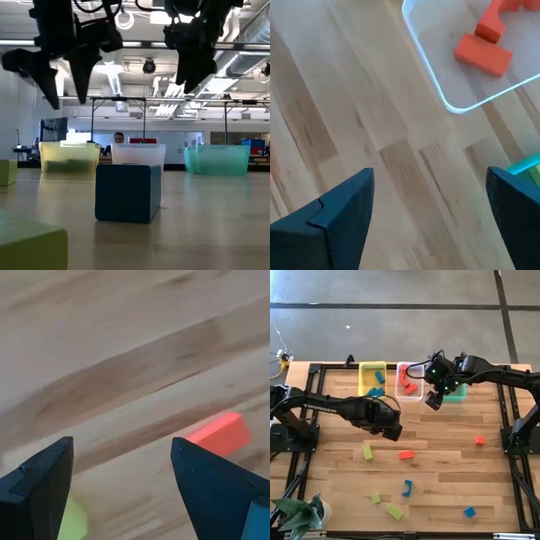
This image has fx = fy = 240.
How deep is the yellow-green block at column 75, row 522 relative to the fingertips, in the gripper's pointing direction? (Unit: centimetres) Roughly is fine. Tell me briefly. 8 cm more.
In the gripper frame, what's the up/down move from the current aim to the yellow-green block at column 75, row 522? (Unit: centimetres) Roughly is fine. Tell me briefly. That's 12 cm down, gripper frame.
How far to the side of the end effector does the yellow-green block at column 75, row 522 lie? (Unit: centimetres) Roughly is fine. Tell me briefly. Estimate: 4 cm to the left.
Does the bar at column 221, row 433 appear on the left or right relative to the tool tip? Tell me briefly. Hmm, right.
